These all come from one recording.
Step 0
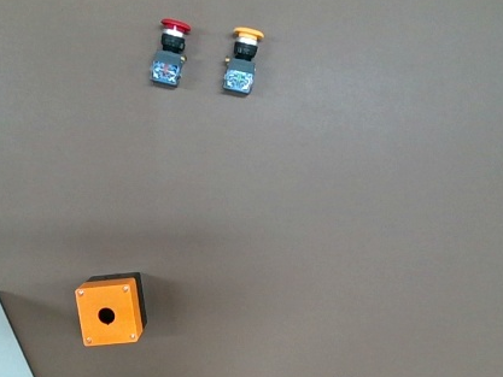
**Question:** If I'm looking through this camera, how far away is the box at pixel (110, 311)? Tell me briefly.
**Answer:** Maybe 593 mm.

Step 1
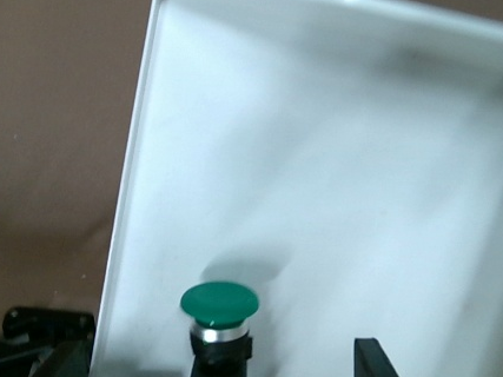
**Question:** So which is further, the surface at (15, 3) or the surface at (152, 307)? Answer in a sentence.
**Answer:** It would be the surface at (15, 3).

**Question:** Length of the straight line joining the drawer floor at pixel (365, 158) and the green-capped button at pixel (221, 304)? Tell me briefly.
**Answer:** Straight line: 103 mm.

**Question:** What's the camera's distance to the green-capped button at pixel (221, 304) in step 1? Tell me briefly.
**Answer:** Roughly 225 mm from the viewpoint.

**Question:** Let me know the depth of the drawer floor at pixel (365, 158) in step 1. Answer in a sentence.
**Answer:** I'd say 231 mm.

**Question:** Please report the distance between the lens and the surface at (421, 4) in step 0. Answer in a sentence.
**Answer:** The camera is 618 mm from the surface at (421, 4) in step 0.

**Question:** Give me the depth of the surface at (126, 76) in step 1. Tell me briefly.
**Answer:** Close to 301 mm.

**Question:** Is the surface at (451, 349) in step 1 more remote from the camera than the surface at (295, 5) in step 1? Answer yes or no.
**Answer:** yes

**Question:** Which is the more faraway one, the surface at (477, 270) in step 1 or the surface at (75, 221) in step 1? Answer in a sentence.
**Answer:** The surface at (75, 221) in step 1 is further.

